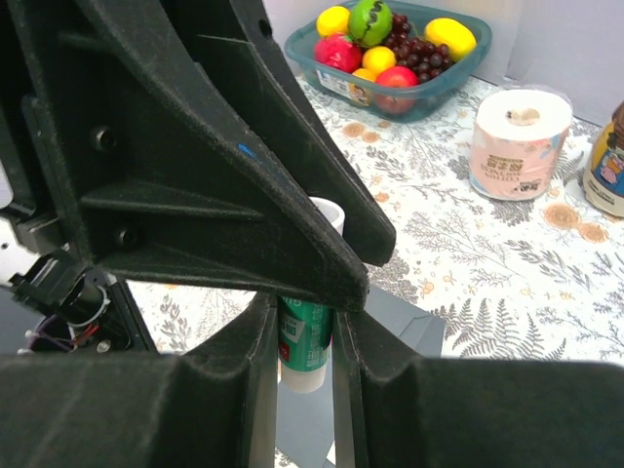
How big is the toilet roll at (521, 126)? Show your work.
True span ≈ 14.9 cm
Edge pixels: (503, 199), (531, 87)
Span in pixels = √((531 - 503)² + (199 - 87)²) = 115 px
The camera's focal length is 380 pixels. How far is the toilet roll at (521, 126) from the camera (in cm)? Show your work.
Distance from the camera = focal length × true span / span in pixels = 380 × 14.9 / 115 = 49.2 cm
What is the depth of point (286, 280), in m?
0.107
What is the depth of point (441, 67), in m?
0.635
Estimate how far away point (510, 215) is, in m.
0.513
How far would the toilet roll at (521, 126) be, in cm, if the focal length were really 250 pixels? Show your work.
Distance from the camera = focal length × true span / span in pixels = 250 × 14.9 / 115 = 32.4 cm
